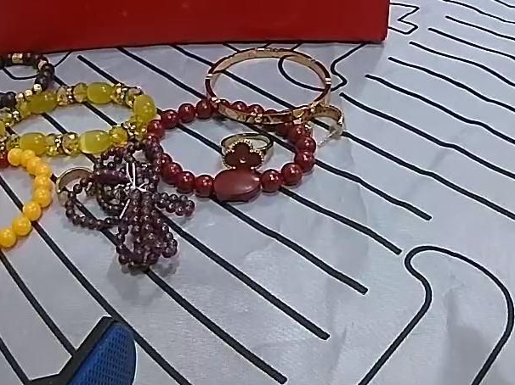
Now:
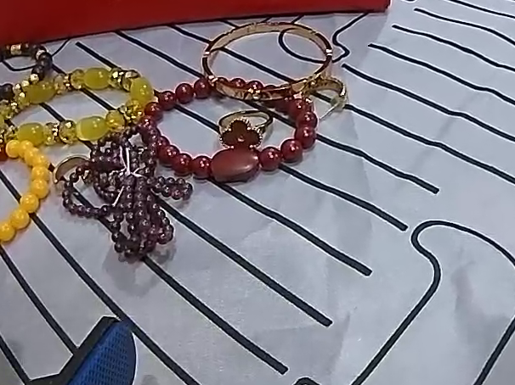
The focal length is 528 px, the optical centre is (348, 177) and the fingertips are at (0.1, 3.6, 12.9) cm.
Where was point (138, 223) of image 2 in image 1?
[143, 236]
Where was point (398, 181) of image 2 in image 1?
[393, 207]
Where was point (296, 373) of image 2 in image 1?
[295, 383]
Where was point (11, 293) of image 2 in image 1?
[12, 297]
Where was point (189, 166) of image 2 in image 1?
[192, 184]
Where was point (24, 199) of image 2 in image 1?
[26, 208]
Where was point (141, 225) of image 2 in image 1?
[146, 238]
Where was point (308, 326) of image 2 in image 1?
[307, 339]
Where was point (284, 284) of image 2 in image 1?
[283, 300]
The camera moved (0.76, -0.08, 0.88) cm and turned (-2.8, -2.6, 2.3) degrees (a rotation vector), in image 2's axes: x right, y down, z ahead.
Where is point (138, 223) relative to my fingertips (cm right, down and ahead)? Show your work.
In image 1: (143, 236)
Lens distortion: noticeable, but triangulation still works here
Corrected for the turn = (143, 236) rotated by (2.8, 2.6, -2.3) degrees = (173, 217)
Disparity in x = 173 - 138 = 35 px
Pixels from centre = 173 - 348 = -175 px
Depth = (focal length · move right - pixels from centre · move ahead) / disparity = (528 · 0.76 - (-175) · 0.88) / 35 = (401.28 - (-154)) / 35 = 555.28 / 35 = 15.9 cm
Right of the camera ≈ -6.7 cm
Down from the camera ≈ 1.5 cm
Offset = (right, down, depth) - fingertips = (-6.7, 1.5, 15.9) - (0.1, 3.6, 12.9) = (-6.8, -2.1, 3.0) cm
If I closed now, would that point be between the fingertips? no
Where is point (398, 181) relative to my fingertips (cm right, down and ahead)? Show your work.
In image 1: (393, 207)
Lens distortion: small
Corrected for the turn = (393, 207) rotated by (2.8, 2.6, -2.3) degrees = (418, 179)
Disparity in x = 418 - 398 = 20 px
Pixels from centre = 418 - 348 = 70 px
Depth = (focal length · move right - pixels from centre · move ahead) / disparity = (528 · 0.76 - 70 · 0.88) / 20 = (401.28 - 61.6) / 20 = 339.68 / 20 = 17.0 cm
Right of the camera = (x - centre x) · depth / focal length = (398 - 348) · 17.0 / 528 = 1.6 cm
Down from the camera = (y - centre y) · depth / focal length = (181 - 177) · 17.0 / 528 = 0.1 cm
Offset = (right, down, depth) - fingertips = (1.6, 0.1, 17.0) - (0.1, 3.6, 12.9) = (1.5, -3.5, 4.1) cm
If I closed now, would that point be between the fingertips? no
